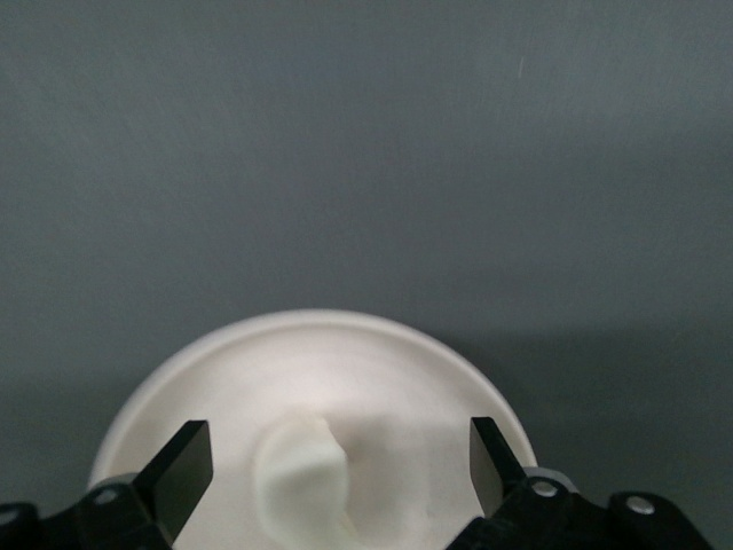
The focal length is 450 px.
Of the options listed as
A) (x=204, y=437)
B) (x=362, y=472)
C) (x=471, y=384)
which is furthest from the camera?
(x=362, y=472)

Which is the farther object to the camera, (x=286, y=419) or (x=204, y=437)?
(x=286, y=419)

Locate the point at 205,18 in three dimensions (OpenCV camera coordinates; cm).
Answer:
(-7.4, -11.8, 19.9)

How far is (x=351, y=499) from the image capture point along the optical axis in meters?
0.22

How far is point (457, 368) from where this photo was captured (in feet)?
0.63

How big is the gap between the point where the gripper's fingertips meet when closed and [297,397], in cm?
5.7

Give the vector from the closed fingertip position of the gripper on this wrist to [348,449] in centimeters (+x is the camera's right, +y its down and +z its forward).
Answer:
(0.0, 2.2, 5.5)

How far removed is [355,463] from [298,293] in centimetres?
8.9

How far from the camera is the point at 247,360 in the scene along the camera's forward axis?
8.08 inches

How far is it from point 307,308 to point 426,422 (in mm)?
80

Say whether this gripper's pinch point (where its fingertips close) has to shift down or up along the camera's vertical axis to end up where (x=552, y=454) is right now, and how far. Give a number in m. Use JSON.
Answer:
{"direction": "down", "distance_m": 0.027}

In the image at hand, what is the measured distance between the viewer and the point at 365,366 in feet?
0.70

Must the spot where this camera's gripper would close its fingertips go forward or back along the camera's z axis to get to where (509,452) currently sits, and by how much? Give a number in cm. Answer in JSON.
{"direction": "back", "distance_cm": 4.0}

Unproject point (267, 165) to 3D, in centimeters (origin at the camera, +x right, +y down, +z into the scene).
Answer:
(-4.8, -5.3, 20.7)

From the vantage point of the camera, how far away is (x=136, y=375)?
0.712 ft

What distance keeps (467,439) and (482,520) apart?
0.13 metres

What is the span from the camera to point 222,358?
19.7cm

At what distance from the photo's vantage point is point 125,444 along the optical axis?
19.2 cm

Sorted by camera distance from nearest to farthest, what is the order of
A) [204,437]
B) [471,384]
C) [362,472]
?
1. [204,437]
2. [471,384]
3. [362,472]

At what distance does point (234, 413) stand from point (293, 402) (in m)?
0.03

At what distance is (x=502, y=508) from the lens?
9.8cm

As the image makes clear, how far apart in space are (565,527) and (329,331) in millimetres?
125

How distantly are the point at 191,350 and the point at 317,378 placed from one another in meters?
0.06

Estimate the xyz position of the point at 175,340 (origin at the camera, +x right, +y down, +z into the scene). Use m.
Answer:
(-0.095, 0.030, 0.216)

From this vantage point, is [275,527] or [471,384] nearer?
[471,384]

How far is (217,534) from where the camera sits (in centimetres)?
21.9
